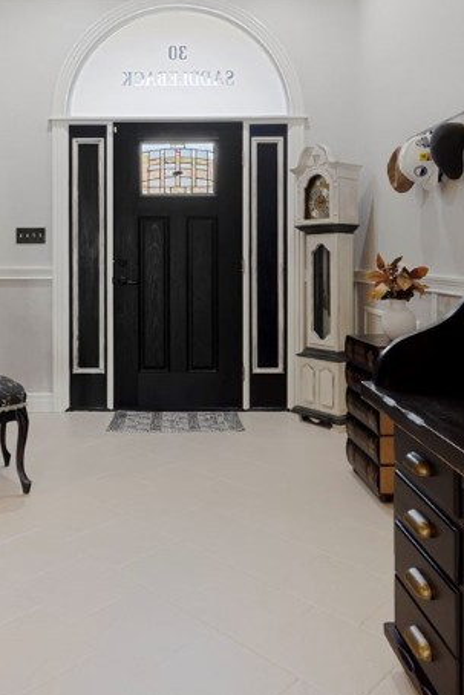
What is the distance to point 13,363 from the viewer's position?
14.5ft

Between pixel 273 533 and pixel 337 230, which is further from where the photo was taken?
pixel 337 230

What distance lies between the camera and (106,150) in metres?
4.20

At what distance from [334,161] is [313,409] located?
1787 mm

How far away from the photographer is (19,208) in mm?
4223

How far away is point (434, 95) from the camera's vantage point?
3.04 m

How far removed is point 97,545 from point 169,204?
106 inches

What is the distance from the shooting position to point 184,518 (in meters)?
2.81

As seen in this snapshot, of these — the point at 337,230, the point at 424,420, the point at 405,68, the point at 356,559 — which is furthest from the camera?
the point at 337,230

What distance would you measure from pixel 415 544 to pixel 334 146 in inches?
136

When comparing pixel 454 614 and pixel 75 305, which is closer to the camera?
pixel 454 614

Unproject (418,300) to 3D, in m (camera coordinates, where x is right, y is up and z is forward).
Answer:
(1.06, 0.29, 3.40)

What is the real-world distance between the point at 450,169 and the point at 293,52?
2173 millimetres

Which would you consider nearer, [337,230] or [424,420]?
[424,420]

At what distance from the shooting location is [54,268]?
430cm

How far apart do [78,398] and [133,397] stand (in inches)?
17.3

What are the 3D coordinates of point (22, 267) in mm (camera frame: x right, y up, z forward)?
(-1665, 639, 4295)

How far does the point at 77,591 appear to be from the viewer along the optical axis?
218 centimetres

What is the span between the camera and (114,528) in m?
2.66

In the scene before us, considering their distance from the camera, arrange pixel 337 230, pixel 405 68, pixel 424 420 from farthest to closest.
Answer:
pixel 337 230 > pixel 405 68 > pixel 424 420

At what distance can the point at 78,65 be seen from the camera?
4.08 m

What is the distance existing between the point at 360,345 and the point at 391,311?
290mm

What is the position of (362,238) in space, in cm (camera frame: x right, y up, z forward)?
(97, 85, 434)
